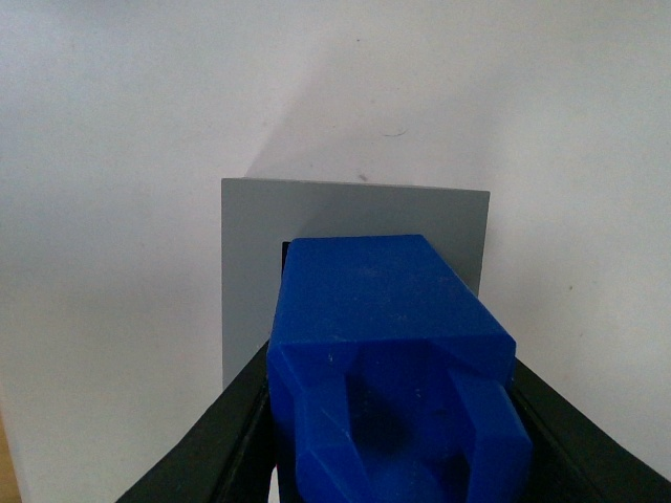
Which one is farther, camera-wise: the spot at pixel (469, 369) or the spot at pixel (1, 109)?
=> the spot at pixel (1, 109)
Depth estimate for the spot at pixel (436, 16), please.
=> about 20.6 cm
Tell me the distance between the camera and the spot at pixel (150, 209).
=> about 20.0 cm
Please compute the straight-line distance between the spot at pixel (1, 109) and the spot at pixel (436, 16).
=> about 20.7 cm
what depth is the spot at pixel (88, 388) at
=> about 20.9 cm
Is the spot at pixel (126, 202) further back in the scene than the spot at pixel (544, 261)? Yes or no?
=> no
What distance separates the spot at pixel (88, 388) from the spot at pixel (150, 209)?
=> about 9.7 cm
